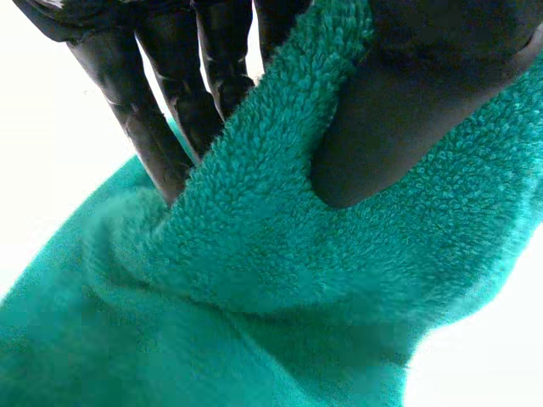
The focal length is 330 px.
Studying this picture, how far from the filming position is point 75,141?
2.170 ft

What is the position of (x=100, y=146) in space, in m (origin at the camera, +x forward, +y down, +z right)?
(0.708, -0.129, -0.367)

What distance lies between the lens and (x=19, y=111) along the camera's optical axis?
55.7cm

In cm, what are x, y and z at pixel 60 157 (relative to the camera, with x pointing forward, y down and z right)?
(60.1, -8.9, -38.5)

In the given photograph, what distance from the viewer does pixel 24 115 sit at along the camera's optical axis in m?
0.565

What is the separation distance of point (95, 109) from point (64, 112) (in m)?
0.069

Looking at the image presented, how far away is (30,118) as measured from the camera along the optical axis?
57.6 centimetres

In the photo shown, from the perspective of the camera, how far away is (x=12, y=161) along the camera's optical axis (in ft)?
1.695

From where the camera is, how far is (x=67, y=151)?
2.079 feet

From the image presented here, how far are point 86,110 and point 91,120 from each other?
0.071 feet

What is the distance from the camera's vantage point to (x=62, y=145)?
2.095 feet

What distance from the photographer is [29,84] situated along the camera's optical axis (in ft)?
1.840

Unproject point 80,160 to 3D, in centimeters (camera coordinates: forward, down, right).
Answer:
(62.4, -8.6, -36.2)

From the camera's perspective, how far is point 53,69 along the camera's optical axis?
59.0 centimetres
